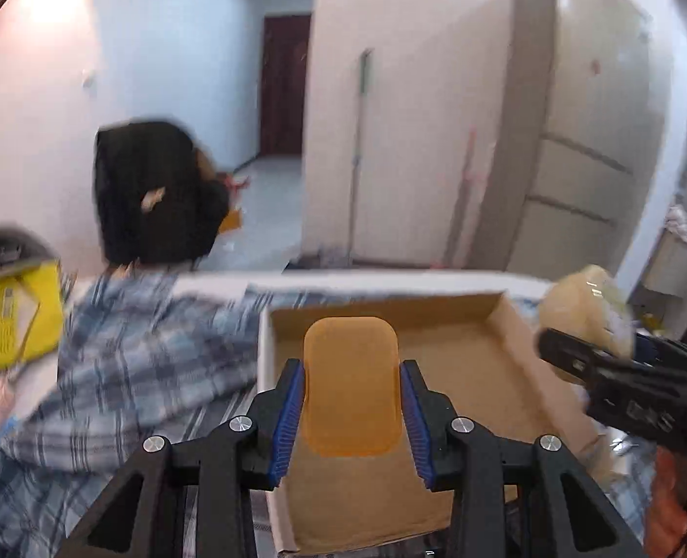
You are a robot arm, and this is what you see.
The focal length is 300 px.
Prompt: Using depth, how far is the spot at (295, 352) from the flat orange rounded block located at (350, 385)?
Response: 5.6 in

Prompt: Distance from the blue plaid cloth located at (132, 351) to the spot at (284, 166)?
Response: It comes to 147.4 in.

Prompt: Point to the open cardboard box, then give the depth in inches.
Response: (508, 351), 10.4 in

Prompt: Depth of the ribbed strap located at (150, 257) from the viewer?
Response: This image doesn't seem to have a ribbed strap in it.

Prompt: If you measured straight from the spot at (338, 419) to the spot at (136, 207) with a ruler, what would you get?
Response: Around 51.6 in, point to point.

